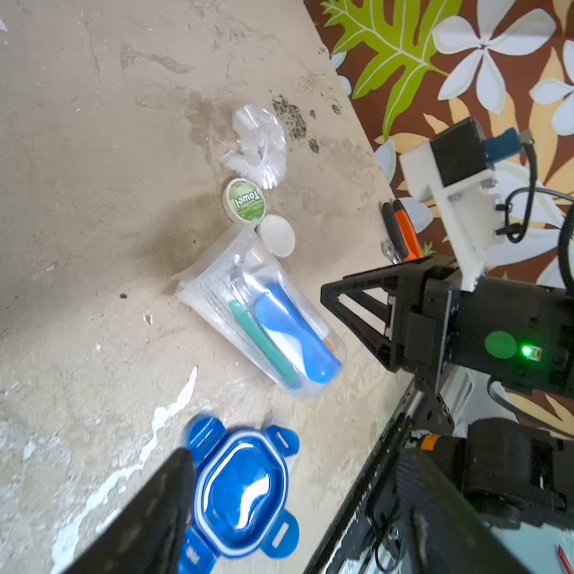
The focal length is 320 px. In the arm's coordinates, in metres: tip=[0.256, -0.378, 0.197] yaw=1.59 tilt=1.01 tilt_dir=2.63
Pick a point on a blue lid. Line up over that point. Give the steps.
Blue lid: pixel (243, 519)
Where the gripper would land: (140, 433)
Gap right in the image ≈ 0.087 m
Gap up in the image ≈ -0.064 m
Image right, in the arm's axes = (cos(yaw), sin(yaw)) = (cos(1.59), sin(1.59)) = (-0.019, 1.000)
Image up, in the arm's axes = (-sin(yaw), cos(yaw)) = (-1.000, -0.019)
Move = gap right × image right + gap up × image up = 0.087 × (-0.019, 1.000) + (-0.064) × (-1.000, -0.019) = (0.062, 0.088) m
Target = tip + move = (0.256, -0.378) + (0.062, 0.088) = (0.318, -0.290) m
Distance to move = √(0.062² + 0.088²) = 0.108 m
Lined up before the move (within 0.02 m)? 0.108 ≥ 0.02, so no
